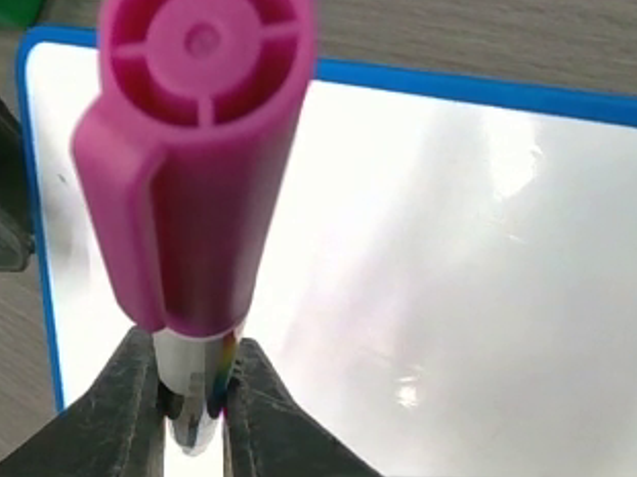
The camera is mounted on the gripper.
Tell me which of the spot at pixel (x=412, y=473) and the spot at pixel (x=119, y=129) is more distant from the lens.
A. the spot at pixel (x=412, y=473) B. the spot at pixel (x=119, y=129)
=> A
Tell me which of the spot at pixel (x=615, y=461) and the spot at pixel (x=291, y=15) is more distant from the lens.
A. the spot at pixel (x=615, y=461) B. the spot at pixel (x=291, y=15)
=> A
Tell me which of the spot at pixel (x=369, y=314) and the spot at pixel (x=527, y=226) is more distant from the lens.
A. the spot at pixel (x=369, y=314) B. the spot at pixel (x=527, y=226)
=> A
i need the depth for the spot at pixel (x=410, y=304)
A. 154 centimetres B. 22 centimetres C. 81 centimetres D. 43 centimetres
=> B
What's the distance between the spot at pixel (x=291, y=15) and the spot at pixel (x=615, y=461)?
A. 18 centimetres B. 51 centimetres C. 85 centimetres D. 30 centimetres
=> A
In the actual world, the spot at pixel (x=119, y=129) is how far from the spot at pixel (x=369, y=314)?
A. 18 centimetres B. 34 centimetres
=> A
